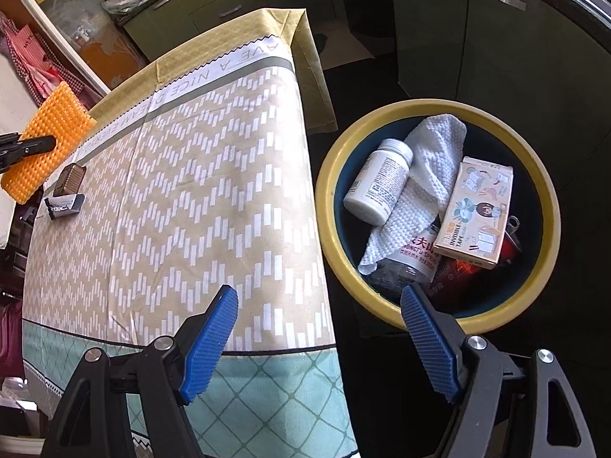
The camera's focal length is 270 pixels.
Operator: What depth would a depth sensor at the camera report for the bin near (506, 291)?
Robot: Looks like 7.0 inches.
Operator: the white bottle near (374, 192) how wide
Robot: I'd estimate 1.7 inches.
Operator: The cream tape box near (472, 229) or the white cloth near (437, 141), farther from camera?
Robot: My answer is the white cloth.
